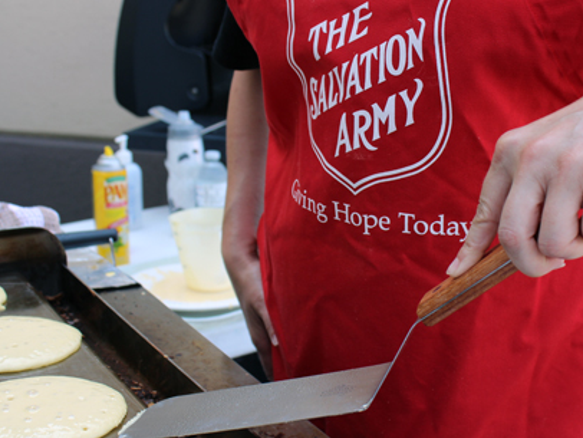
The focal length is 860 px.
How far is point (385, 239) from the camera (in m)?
0.888
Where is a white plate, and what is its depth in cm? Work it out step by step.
Pixel: (181, 293)
Edge pixels: (132, 273), (234, 309)
Span in the image = √((234 - 132)² + (309 - 273)²) = 108 px
Physical span ≈ 16.1 cm
Distance = focal length · physical span / span in the image = 860 · 16.1 / 108 = 128.2 cm
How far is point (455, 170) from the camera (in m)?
0.850
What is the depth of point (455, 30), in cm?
82.9
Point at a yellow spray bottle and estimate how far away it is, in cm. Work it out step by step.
Pixel: (111, 203)
Edge pixels: (105, 148), (118, 264)
Span in the image = √((118 - 105)² + (264 - 148)²) = 117 px
Physical span ≈ 18.9 cm
Distance = focal length · physical span / span in the image = 860 · 18.9 / 117 = 138.9 cm
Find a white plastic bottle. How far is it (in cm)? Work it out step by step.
Pixel: (181, 157)
Edge pixels: (178, 112), (184, 207)
Span in the image = √((184 - 178)² + (207 - 112)²) = 95 px
Physical span ≈ 17.8 cm
Distance = focal length · physical span / span in the image = 860 · 17.8 / 95 = 161.1 cm
